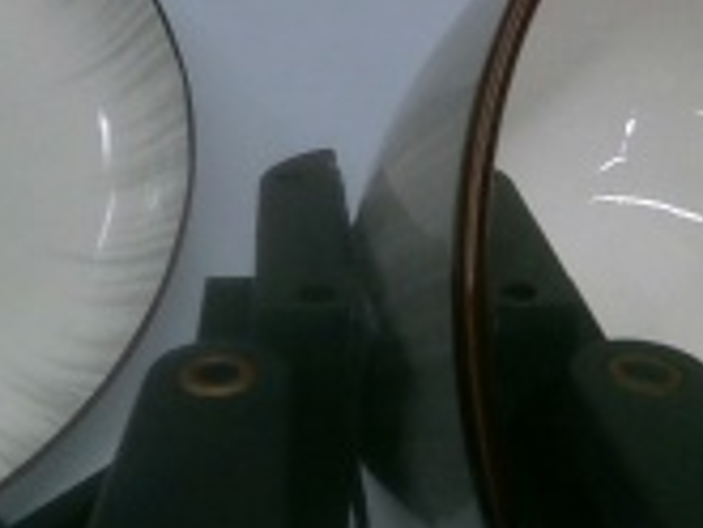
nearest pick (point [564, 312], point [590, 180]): Point [564, 312].
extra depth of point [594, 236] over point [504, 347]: 2.3 inches.
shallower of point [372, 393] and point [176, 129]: Point [372, 393].
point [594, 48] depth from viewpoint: 4.8 inches.
